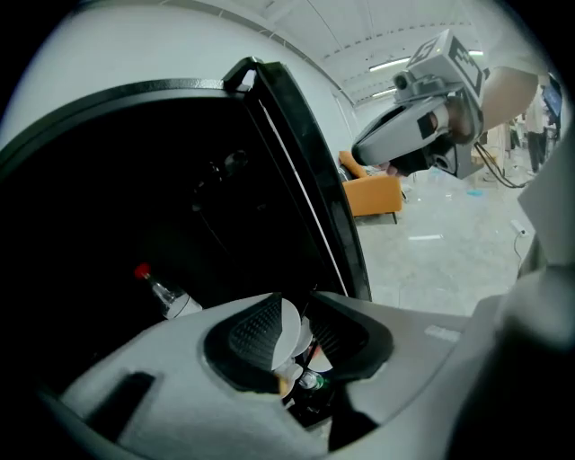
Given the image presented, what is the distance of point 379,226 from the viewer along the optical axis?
4.403 feet

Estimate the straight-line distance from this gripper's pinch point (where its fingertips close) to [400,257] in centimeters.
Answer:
122.0

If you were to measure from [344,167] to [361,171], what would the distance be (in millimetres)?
259

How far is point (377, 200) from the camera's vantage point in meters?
1.233

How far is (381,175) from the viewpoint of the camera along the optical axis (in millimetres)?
1087

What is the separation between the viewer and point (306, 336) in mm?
366

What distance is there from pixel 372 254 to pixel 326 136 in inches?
59.44

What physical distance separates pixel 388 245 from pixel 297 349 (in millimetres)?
1171

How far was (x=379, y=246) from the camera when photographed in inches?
44.21

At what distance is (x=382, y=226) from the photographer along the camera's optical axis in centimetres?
132.1

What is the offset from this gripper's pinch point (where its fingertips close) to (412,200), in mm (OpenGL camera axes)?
(1604, 424, -1279)

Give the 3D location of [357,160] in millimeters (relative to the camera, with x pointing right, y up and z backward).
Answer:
(64, 65, -112)

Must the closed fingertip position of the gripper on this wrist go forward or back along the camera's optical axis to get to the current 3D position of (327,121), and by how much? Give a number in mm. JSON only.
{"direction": "forward", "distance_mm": 1520}

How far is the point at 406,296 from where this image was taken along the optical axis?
0.664 m

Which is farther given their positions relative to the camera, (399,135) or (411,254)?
(411,254)

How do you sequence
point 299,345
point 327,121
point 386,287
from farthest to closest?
point 327,121 > point 386,287 > point 299,345

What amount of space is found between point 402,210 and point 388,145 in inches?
70.87

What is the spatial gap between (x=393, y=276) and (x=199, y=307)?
114.6 cm

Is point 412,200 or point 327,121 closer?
point 412,200

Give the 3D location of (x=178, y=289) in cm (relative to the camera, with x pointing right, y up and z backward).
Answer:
(-21.3, -11.7, -20.6)

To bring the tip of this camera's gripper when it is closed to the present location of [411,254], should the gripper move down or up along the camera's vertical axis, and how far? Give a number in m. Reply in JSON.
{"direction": "down", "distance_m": 0.155}

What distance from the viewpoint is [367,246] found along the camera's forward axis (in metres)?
1.199

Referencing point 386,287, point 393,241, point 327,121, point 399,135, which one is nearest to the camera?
point 399,135

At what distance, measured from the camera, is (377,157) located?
0.102 m

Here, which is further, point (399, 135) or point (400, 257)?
point (400, 257)

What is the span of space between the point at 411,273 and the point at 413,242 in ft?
1.155

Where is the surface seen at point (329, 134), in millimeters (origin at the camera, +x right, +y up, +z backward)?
(546, 1292, -1586)
